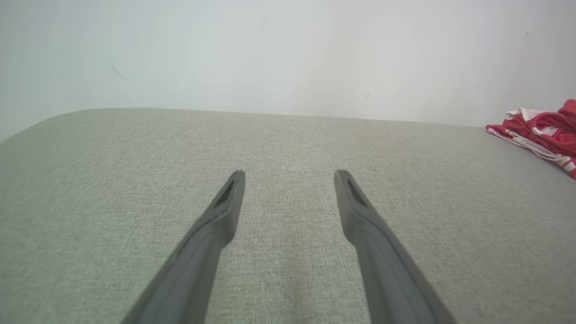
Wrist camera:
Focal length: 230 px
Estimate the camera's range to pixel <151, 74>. Around 0.444 metres.
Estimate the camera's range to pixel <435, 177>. Around 0.240 metres.
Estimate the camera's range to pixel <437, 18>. Around 0.453 metres.
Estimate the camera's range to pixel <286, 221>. Around 0.171 metres.
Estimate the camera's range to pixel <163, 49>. Around 0.424 metres.
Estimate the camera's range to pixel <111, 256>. Around 0.138 metres.
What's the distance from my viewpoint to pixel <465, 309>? Around 0.136 metres.
